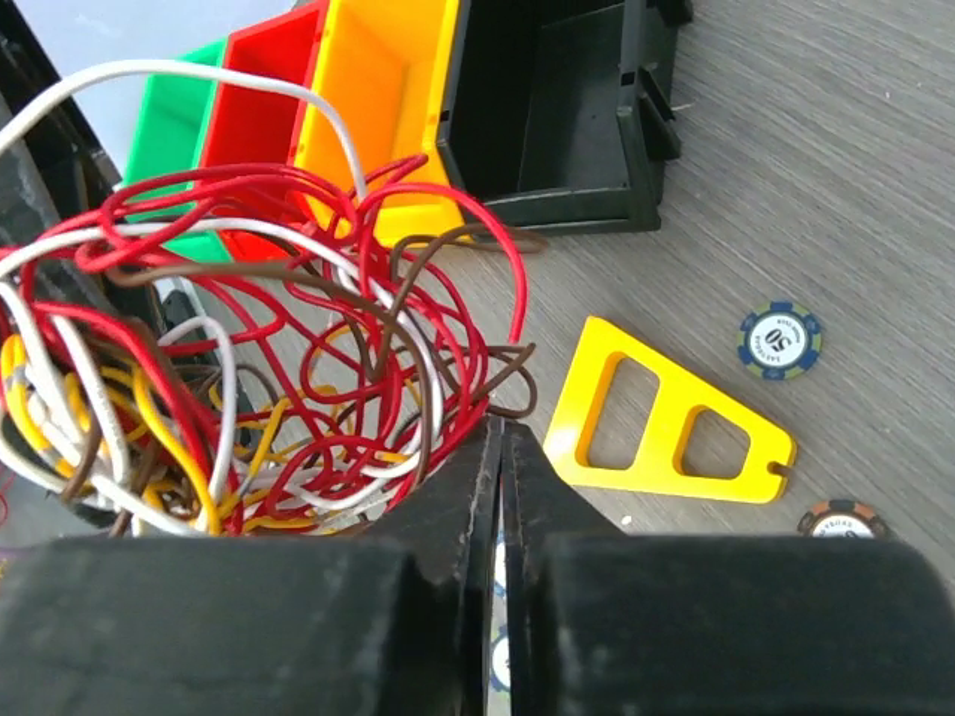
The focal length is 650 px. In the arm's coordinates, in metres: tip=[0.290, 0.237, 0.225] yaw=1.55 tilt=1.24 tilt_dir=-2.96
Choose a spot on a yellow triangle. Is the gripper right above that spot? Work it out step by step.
Yellow triangle: pixel (655, 476)
Spot straight below the gripper: (713, 497)
Offset right in the picture ≈ -0.028 m
Offset up in the picture ≈ 0.012 m
Picture right, in the arm's axes = (cos(yaw), sin(yaw)) = (cos(1.55), sin(1.55)) = (0.021, 1.000)
Picture up, in the arm's axes = (-sin(yaw), cos(yaw)) = (-1.000, 0.021)
Move = offset right × picture right + offset up × picture up = -0.028 × (0.021, 1.000) + 0.012 × (-1.000, 0.021) = (-0.013, -0.028) m
New position = tip + move = (0.290, 0.237) + (-0.013, -0.028) = (0.277, 0.209) m
Distance to move = √((-0.013)² + (-0.028)²) = 0.031 m
Lined up (within 0.02 m)? 0.031 ≥ 0.02, so no
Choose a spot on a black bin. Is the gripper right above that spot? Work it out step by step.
Black bin: pixel (558, 142)
Spot straight below the gripper: (713, 497)
Offset right in the picture ≈ -0.079 m
Offset up in the picture ≈ 0.230 m
Picture right, in the arm's axes = (cos(yaw), sin(yaw)) = (cos(1.55), sin(1.55)) = (0.021, 1.000)
Picture up, in the arm's axes = (-sin(yaw), cos(yaw)) = (-1.000, 0.021)
Move = offset right × picture right + offset up × picture up = -0.079 × (0.021, 1.000) + 0.230 × (-1.000, 0.021) = (-0.232, -0.074) m
New position = tip + move = (0.290, 0.237) + (-0.232, -0.074) = (0.058, 0.163) m
Distance to move = √((-0.232)² + (-0.074)²) = 0.244 m
Lined up (within 0.02 m)? 0.244 ≥ 0.02, so no
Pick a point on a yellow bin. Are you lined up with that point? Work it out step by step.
Yellow bin: pixel (384, 60)
Spot straight below the gripper: (713, 497)
Offset right in the picture ≈ -0.209 m
Offset up in the picture ≈ 0.332 m
Picture right, in the arm's axes = (cos(yaw), sin(yaw)) = (cos(1.55), sin(1.55)) = (0.021, 1.000)
Picture up, in the arm's axes = (-sin(yaw), cos(yaw)) = (-1.000, 0.021)
Move = offset right × picture right + offset up × picture up = -0.209 × (0.021, 1.000) + 0.332 × (-1.000, 0.021) = (-0.336, -0.202) m
New position = tip + move = (0.290, 0.237) + (-0.336, -0.202) = (-0.046, 0.035) m
Distance to move = √((-0.336)² + (-0.202)²) = 0.392 m
Lined up (within 0.02 m)? 0.392 ≥ 0.02, so no
